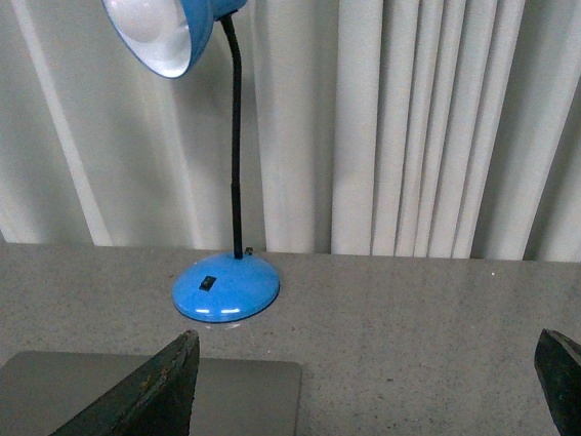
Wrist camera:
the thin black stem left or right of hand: left
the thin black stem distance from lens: 41.6 cm
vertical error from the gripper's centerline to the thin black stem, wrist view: up 6.6 cm
